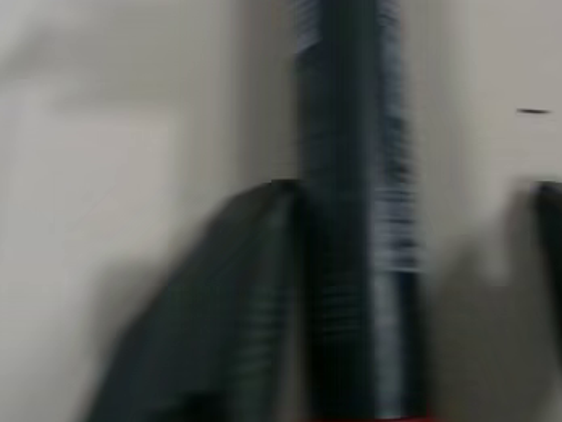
1. I'm trying to figure out how much farther back point 5,167 is than point 331,341. Any idea? Answer in centimetres.
2.3 cm
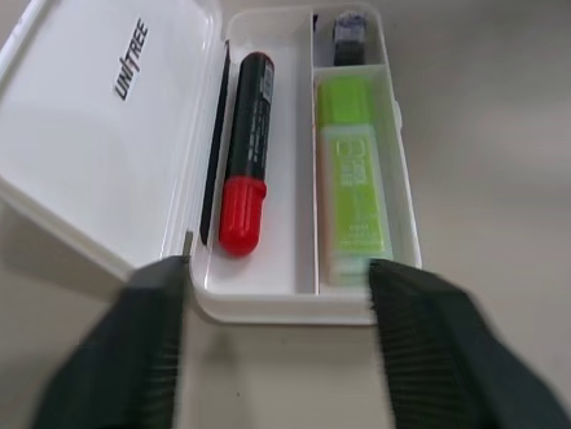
2. I'm trying to figure out how much farther back point 84,298 is than point 1,161. Any idea? Answer in centimetres.
7.4 cm
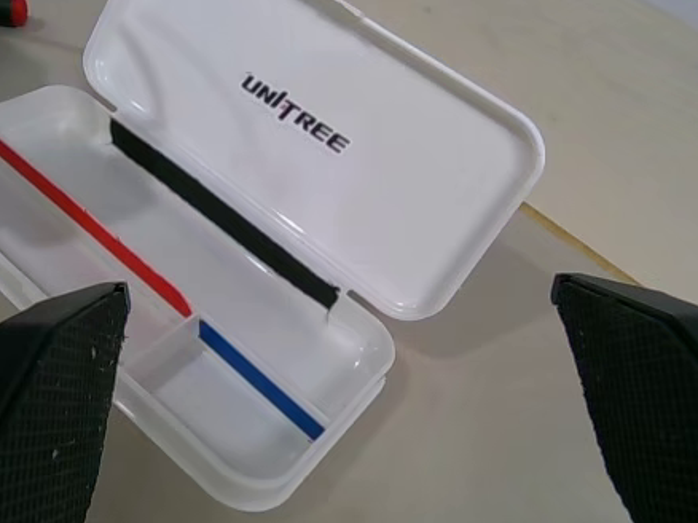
3. I'm trying to figure out how much farther back point 604,125 is than the pencil case near 317,168. Any idea? Answer in centimetres.
17.3 cm
